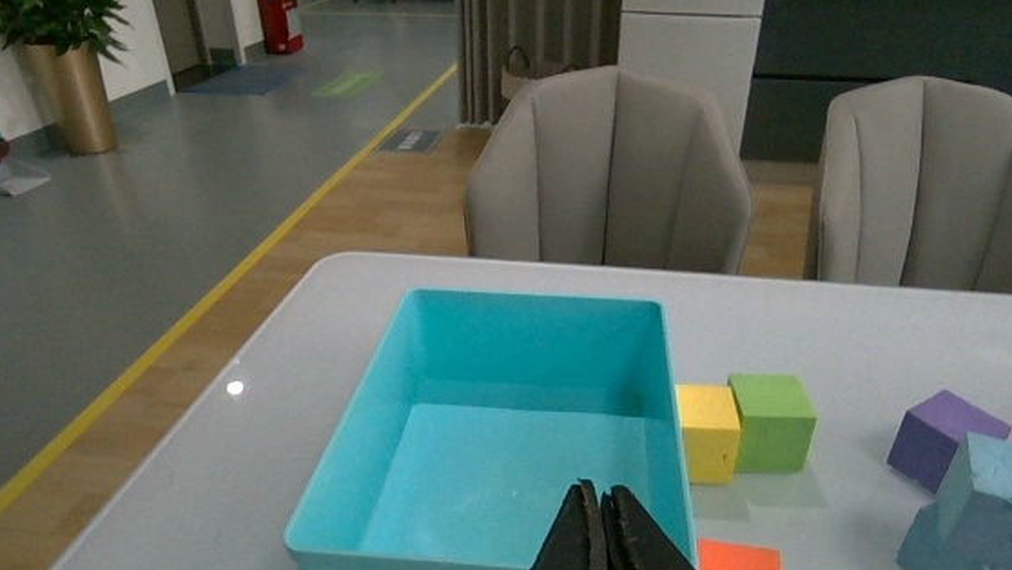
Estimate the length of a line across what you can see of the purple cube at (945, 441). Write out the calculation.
True size ≈ 7.5 cm
Opposite edges: (921, 483), (969, 403)
Apparent size = √((969 − 921)² + (483 − 403)²) = 93 px
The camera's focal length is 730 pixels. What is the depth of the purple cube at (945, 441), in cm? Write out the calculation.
Distance = focal length × true size ÷ apparent size = 730 × 7.5 ÷ 93 = 58.9 cm
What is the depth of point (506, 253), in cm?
118.8
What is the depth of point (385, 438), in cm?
59.2
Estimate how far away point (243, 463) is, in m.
0.62
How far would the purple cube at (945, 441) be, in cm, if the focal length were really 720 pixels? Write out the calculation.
Distance = focal length × true size ÷ apparent size = 720 × 7.5 ÷ 93 = 58.1 cm
